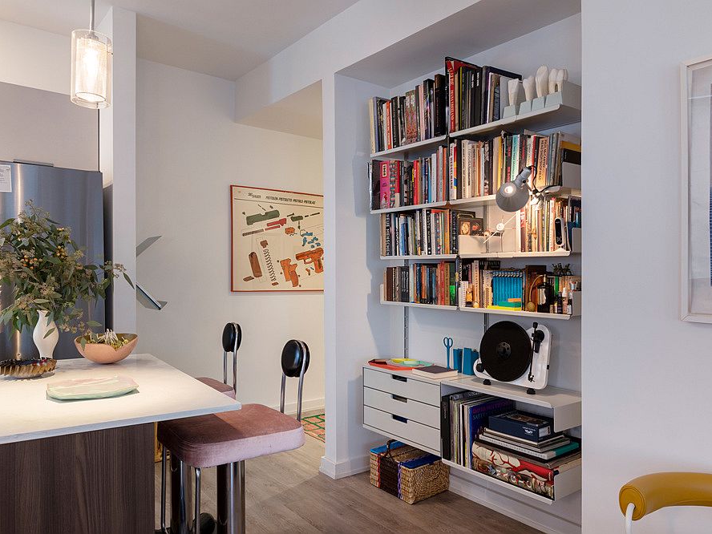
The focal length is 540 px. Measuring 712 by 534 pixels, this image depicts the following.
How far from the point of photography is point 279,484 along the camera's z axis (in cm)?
319

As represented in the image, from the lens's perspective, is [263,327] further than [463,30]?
Yes

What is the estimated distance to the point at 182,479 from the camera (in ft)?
6.84

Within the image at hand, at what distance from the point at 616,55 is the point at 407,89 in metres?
1.84

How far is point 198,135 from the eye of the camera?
428 centimetres

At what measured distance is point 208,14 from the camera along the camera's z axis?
3.32 meters

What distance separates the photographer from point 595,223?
6.16 feet

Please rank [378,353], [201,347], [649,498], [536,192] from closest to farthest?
[649,498] < [536,192] < [378,353] < [201,347]

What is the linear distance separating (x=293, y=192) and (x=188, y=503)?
3067 millimetres

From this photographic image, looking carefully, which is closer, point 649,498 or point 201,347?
point 649,498

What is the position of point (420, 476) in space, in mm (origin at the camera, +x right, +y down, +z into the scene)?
(356, 1156, 2948)

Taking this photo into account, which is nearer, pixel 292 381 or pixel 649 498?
pixel 649 498

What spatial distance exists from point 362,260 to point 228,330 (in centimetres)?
94

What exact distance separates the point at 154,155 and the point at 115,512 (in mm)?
3057

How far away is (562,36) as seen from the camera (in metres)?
2.64

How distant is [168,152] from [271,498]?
2634 mm

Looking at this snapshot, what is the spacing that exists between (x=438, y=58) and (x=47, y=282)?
234cm

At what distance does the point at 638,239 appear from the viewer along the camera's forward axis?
1.76 metres

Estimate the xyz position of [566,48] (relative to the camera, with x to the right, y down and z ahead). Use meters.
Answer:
(1.03, -1.07, 2.62)

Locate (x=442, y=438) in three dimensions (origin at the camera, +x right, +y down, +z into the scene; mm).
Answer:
(440, 872, 2725)

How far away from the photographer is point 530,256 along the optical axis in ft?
8.09

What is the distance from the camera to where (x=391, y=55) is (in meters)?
3.07

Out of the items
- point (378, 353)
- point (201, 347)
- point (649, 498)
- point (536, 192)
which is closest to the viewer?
point (649, 498)
